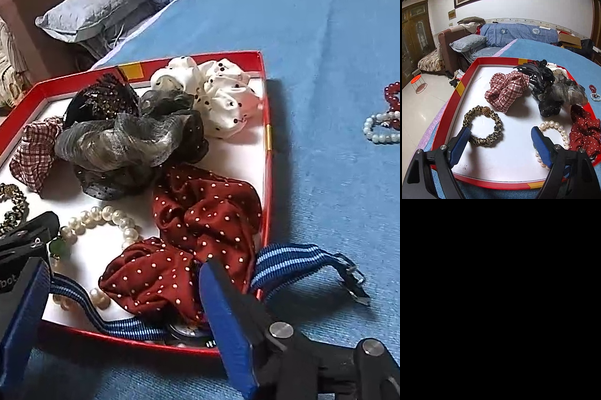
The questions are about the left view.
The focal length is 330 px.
> For the log: distance between point [221, 150] and the tray at [267, 152]?
[1] 10cm
[2] 5cm
[2] 5cm
> For the log: distance between point [128, 20] and the blue striped watch strap at [296, 260]?
[1] 175cm
[2] 380cm
[1] 175cm
> For the log: distance between point [29, 373] and point [67, 338]?
[1] 3cm
[2] 2cm
[1] 3cm
> For the log: distance between point [359, 298] and point [34, 24]?
[1] 268cm
[2] 567cm
[3] 389cm
[4] 184cm
[4] 184cm
> State how much farther from the camera point [221, 150] is than the tray at [267, 152].
[1] 2cm
[2] 5cm
[2] 5cm
> distance camera the blue striped watch strap at [296, 260]
[1] 24cm
[2] 5cm
[3] 9cm
[4] 15cm
[4] 15cm
